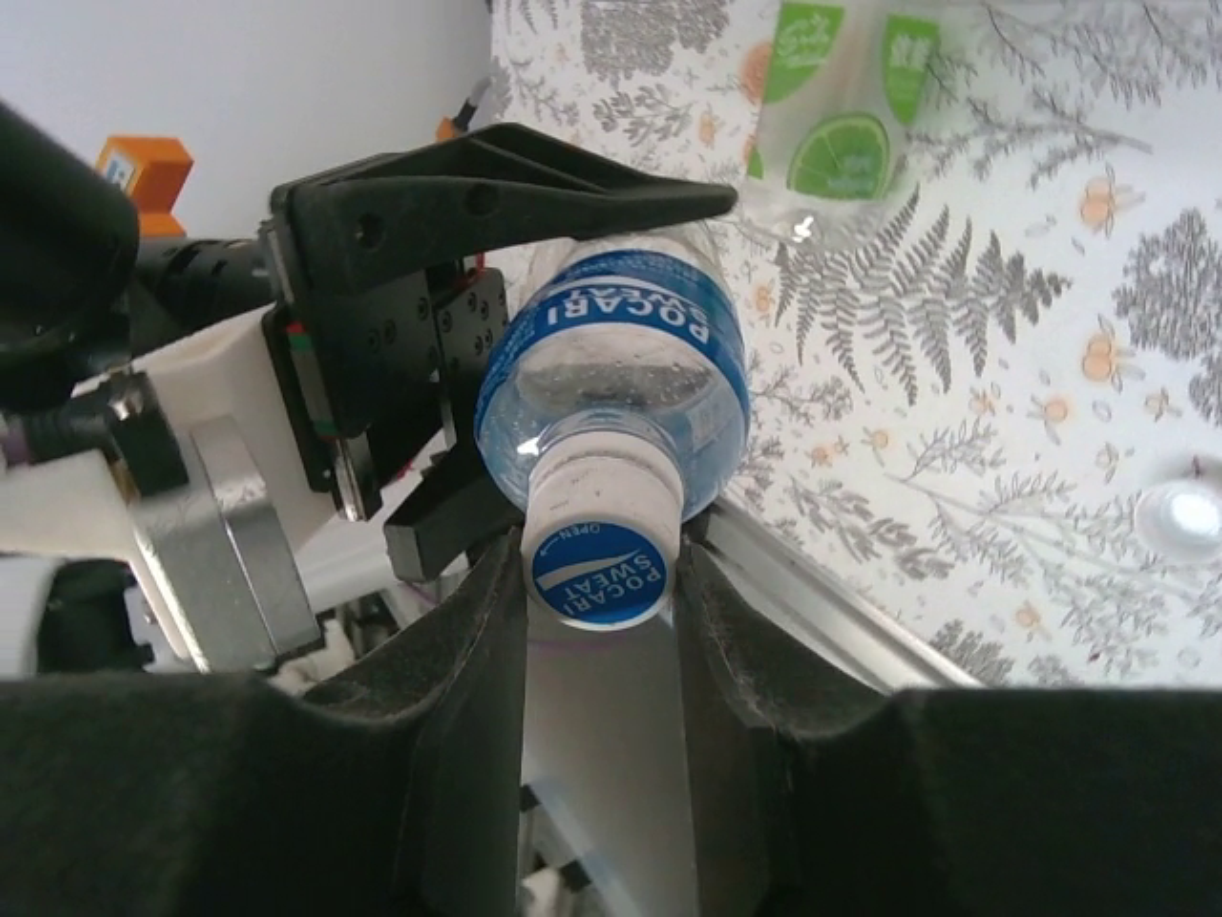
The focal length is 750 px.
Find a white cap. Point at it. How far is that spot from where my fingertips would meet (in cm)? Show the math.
Where the fingertips would meet: at (605, 552), depth ~ 14.9 cm
White cap: at (604, 501), depth ~ 13.0 cm
Ahead = object depth - fingertip depth = 13.0 - 14.9 = -1.9 cm
Right of the fingertips ~ 0.0 cm
Down from the fingertips ~ -1.1 cm
Total distance = sqrt(ahead**2 + right**2 + down**2) = sqrt((-1.9)**2 + 0.0**2 + (-1.1)**2) = 2.2 cm
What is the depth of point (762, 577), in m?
0.48
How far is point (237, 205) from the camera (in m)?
0.63
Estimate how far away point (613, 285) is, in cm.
17.0
